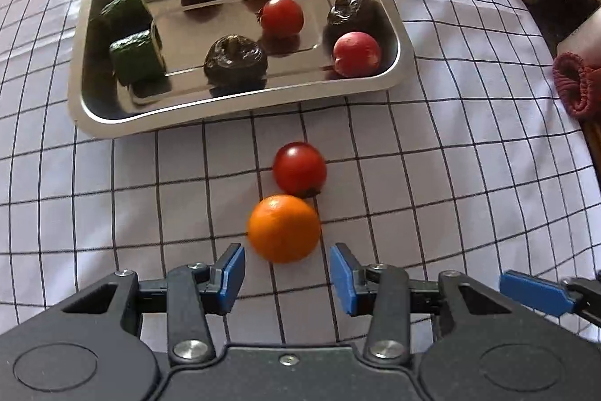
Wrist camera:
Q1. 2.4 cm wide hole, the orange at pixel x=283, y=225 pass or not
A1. no

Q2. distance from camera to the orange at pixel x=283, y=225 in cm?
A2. 18.8 cm

